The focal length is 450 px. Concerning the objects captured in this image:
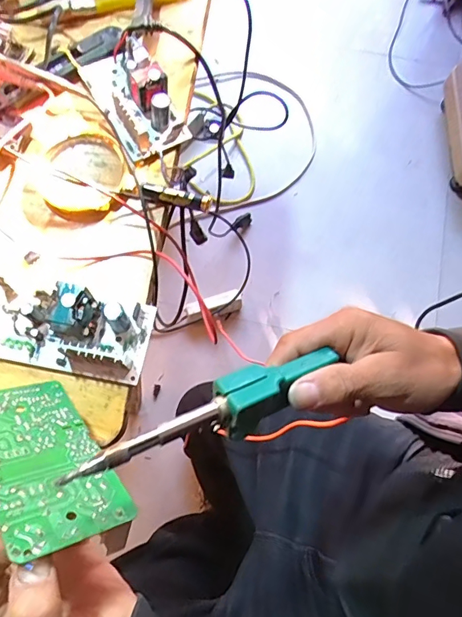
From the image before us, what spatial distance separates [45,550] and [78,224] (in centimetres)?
29.7

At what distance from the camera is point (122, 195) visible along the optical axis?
429 millimetres

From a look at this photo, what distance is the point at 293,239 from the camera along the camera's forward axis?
1.111 meters

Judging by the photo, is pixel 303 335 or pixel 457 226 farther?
pixel 457 226

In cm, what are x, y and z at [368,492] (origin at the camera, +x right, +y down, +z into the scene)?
(13.6, 18.2, 44.5)

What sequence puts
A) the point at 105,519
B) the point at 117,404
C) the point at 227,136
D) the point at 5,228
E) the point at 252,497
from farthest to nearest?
the point at 227,136
the point at 252,497
the point at 5,228
the point at 117,404
the point at 105,519

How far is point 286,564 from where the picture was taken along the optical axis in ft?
1.529

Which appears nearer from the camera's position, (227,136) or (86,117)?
(86,117)

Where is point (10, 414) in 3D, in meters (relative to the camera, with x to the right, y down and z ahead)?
(-0.149, 0.072, 0.302)

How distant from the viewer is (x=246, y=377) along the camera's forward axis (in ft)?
0.902

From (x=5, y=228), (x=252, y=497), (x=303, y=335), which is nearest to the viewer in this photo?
(x=303, y=335)

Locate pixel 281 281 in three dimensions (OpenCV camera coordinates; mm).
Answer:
(121, -64, 1090)

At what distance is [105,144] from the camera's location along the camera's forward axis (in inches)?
17.81

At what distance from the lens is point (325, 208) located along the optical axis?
111.3 centimetres

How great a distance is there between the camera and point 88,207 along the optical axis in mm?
444

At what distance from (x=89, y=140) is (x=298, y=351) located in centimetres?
31.3

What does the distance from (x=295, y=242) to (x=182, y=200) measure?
2.339 ft

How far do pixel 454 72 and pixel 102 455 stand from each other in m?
1.232

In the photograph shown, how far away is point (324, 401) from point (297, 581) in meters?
0.287

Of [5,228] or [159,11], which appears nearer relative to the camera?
[5,228]

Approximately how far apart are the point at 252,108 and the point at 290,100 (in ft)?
0.404

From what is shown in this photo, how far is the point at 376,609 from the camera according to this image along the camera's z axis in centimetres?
35.1

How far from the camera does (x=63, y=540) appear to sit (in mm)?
235
